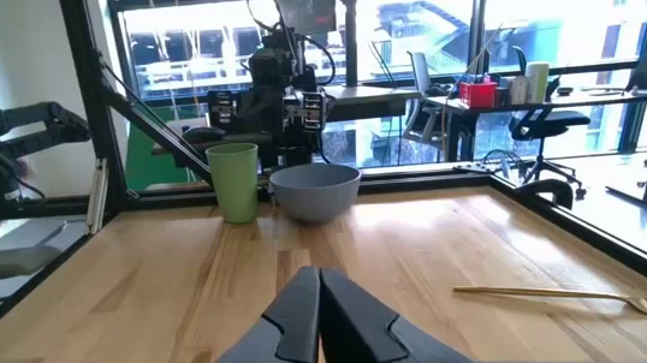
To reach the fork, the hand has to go right.
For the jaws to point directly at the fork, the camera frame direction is down.
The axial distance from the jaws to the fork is 23.3 centimeters.
